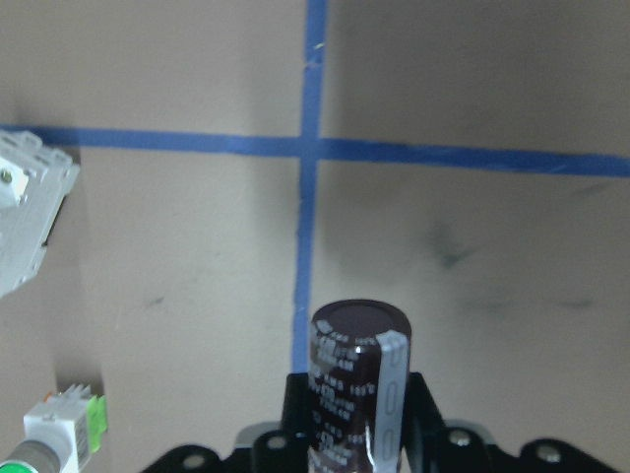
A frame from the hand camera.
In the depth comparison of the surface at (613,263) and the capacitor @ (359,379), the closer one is the capacitor @ (359,379).
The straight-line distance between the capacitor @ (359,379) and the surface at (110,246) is 18.4 cm.
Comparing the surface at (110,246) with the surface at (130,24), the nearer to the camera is the surface at (130,24).
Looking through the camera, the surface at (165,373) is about 27.5 cm away.
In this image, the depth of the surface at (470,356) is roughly 25.9 cm.
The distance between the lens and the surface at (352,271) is 24.9 cm.
